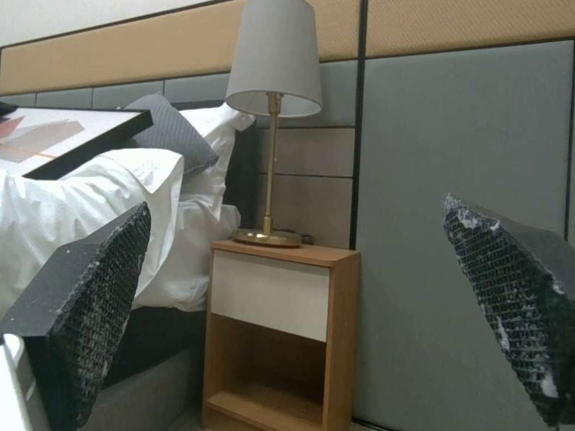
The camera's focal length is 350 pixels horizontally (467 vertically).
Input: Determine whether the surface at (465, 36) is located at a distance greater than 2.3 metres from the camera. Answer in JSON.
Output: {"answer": false}
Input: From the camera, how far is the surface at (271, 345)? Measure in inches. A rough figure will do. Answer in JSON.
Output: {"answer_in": 51}
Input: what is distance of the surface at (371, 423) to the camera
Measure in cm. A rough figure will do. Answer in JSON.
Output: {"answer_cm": 122}
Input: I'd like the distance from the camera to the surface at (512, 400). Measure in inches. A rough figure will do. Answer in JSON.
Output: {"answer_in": 42}
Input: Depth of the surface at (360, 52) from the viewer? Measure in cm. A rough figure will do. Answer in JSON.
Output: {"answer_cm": 117}
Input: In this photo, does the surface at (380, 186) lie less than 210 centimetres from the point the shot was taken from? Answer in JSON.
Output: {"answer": true}
